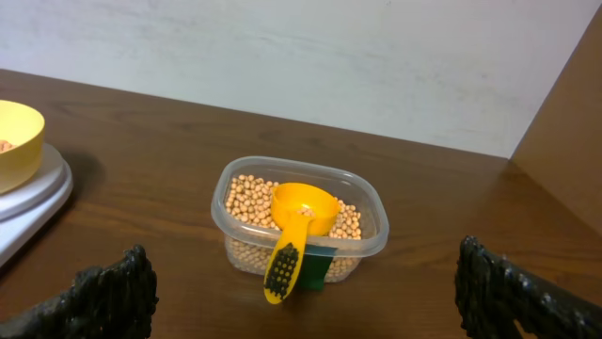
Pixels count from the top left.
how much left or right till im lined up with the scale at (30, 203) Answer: left 236 mm
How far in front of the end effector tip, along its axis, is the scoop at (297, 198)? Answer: ~198 mm
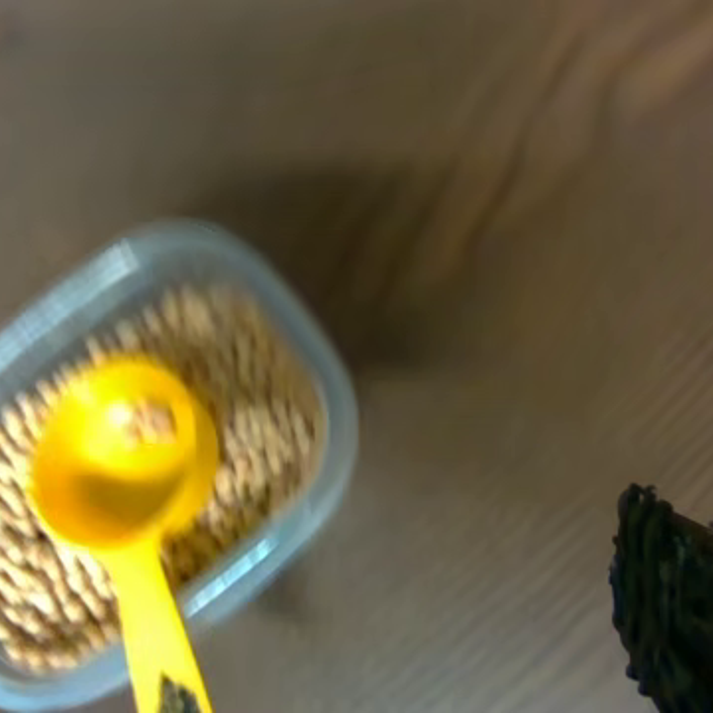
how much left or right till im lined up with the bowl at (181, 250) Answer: left 33 mm
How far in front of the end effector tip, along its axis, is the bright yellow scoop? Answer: ~114 mm
